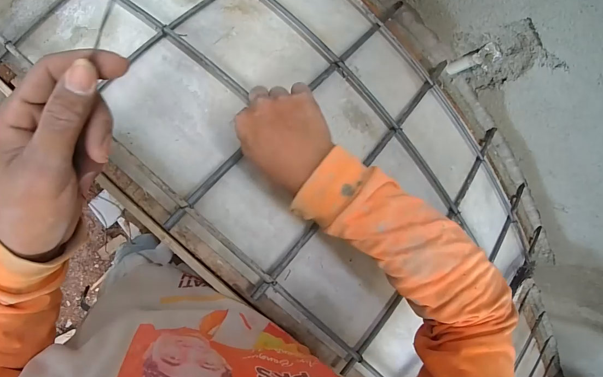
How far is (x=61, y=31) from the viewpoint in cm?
30.8

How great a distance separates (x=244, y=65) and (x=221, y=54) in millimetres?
32

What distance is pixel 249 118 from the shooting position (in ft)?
0.94

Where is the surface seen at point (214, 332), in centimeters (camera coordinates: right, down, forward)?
(-7.2, 12.1, 25.9)

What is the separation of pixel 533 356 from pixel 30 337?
48.40 inches

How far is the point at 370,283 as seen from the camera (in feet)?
1.41

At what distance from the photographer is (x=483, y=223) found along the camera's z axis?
1.759 feet

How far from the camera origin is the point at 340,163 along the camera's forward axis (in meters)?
0.27

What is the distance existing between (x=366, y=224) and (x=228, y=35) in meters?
0.29

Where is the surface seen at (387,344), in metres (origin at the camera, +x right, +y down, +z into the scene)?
(0.133, 0.219, 0.439)

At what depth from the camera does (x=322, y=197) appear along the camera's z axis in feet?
0.87

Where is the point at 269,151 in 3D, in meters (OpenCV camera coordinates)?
(-0.026, -0.031, 0.279)

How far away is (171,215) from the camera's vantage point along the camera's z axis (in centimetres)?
33.5

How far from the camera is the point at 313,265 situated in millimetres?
399

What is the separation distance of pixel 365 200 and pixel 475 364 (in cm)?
16.1

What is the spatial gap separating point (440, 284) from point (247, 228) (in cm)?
21.6

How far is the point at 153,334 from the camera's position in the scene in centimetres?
20.0
